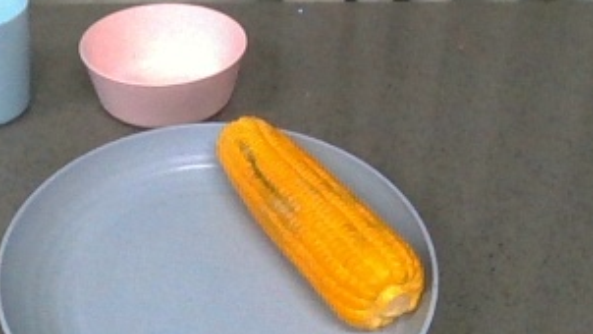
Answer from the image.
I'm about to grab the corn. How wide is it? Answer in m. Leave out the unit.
0.048
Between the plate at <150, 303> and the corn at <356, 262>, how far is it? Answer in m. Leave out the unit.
0.110
